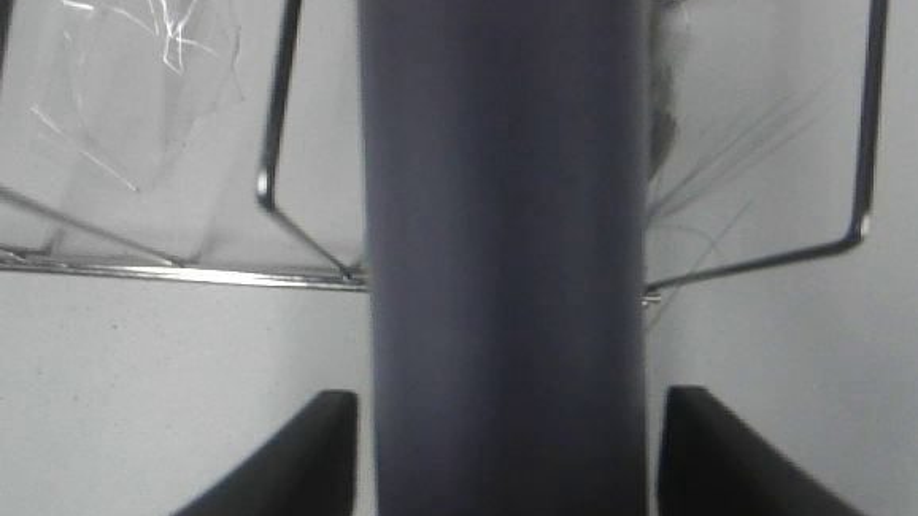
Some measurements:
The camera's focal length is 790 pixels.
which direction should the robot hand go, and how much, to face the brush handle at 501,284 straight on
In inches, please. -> left 0.1 / up 1.2
